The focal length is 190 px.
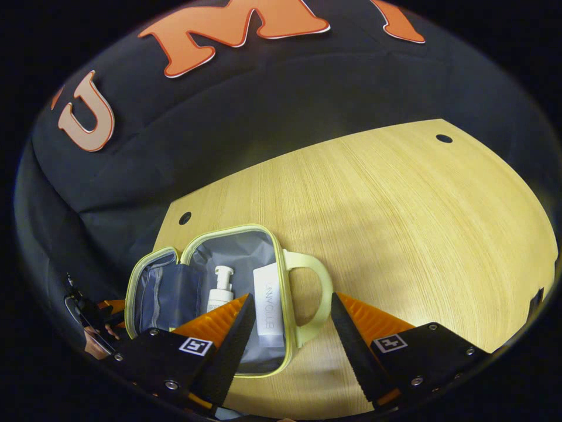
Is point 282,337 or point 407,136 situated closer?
point 282,337

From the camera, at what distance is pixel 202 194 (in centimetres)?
56.0

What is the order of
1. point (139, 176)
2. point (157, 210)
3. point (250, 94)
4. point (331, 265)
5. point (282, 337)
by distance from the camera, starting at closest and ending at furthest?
point (282, 337) < point (331, 265) < point (250, 94) < point (139, 176) < point (157, 210)

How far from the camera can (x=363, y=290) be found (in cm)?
24.1

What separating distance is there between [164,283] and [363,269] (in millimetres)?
394

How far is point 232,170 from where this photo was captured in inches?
20.88

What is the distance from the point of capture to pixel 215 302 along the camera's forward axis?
0.266 metres

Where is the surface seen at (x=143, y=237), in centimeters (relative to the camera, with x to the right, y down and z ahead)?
(-50.3, 10.5, 54.3)

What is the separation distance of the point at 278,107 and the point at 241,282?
42.1 centimetres

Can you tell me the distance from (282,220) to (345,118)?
336 millimetres

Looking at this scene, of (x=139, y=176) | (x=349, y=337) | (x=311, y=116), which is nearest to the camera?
(x=349, y=337)

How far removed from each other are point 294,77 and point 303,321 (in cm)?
51.3

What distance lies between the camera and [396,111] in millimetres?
374

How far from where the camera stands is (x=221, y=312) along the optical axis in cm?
11.1

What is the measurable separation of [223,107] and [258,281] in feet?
1.322

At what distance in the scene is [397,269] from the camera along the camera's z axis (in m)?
0.239

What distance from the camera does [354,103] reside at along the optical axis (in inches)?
14.27

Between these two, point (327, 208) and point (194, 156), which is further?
point (194, 156)

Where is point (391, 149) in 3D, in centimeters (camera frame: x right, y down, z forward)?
(28.9, -18.6, 40.7)

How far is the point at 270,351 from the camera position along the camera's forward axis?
199 millimetres

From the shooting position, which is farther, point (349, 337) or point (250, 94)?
point (250, 94)

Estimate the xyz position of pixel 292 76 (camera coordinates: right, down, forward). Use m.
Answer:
(0.020, -0.320, 0.295)

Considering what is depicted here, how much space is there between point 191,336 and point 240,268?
0.263 metres
